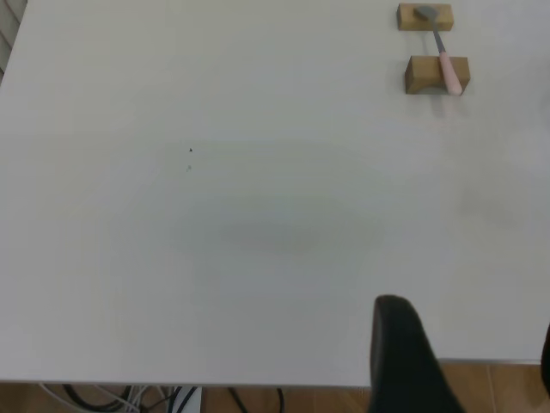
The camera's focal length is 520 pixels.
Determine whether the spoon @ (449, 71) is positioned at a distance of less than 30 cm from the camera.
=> nope
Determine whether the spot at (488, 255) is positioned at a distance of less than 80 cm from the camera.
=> yep
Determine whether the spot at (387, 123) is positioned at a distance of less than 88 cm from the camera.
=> yep
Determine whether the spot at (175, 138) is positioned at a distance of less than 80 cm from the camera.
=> yep
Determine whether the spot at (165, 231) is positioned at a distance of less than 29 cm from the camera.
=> nope
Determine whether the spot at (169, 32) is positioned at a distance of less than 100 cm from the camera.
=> yep
